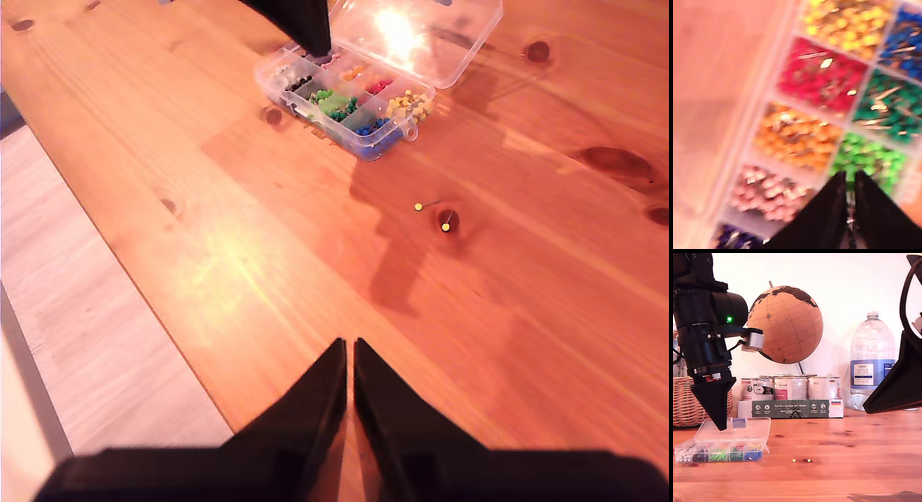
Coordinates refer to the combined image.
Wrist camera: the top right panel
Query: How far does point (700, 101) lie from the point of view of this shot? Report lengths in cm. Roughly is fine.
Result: about 18 cm
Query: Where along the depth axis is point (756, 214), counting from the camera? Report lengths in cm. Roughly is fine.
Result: about 18 cm
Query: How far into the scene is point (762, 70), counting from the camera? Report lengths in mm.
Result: about 164 mm
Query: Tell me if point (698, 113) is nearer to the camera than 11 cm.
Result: no
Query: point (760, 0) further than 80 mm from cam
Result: yes
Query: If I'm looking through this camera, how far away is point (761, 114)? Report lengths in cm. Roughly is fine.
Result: about 16 cm
